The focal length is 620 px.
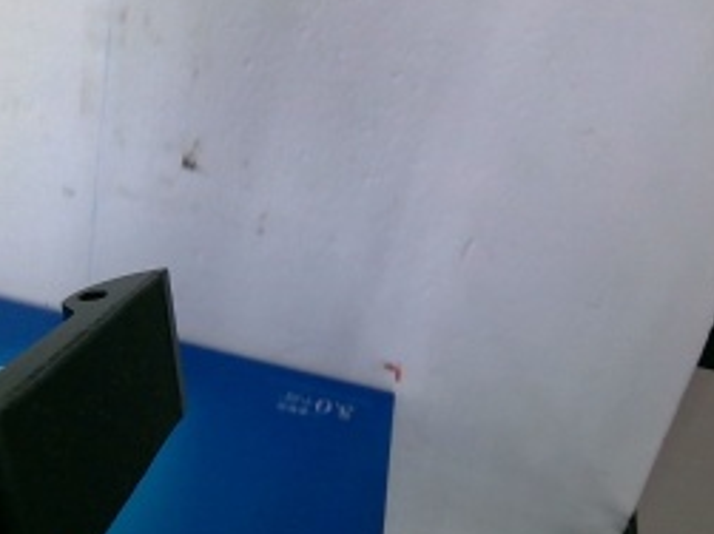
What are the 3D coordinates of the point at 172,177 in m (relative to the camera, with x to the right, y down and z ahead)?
(-0.083, -0.041, 0.291)

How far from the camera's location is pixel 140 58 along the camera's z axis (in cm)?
27.7

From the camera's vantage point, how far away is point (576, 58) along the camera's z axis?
25.9 cm

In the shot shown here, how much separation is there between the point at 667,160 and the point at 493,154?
7.9 cm

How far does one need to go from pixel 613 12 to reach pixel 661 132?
2.20 inches

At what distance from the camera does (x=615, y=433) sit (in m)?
0.308

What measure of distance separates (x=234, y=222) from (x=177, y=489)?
12.3cm

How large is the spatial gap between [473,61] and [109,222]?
0.599ft

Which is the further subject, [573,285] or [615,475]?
[615,475]

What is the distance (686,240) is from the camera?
0.276 m

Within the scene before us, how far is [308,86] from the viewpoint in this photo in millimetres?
273

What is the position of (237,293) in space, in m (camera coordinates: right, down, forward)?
(-0.057, 0.013, 0.305)

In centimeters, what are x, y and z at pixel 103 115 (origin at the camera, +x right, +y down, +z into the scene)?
(-11.1, -6.7, 28.6)

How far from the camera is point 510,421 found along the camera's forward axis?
0.312 m

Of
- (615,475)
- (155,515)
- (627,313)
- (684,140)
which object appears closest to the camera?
(155,515)

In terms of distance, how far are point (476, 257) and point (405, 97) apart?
0.079 m

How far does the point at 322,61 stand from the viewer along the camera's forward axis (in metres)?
0.270

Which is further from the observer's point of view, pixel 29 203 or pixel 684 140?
pixel 29 203

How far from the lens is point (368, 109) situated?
0.898ft

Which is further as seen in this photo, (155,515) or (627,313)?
(627,313)

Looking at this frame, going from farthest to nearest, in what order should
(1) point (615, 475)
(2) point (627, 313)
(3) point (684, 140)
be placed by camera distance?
(1) point (615, 475)
(2) point (627, 313)
(3) point (684, 140)

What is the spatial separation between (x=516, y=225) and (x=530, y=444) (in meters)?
0.118

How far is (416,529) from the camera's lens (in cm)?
33.6
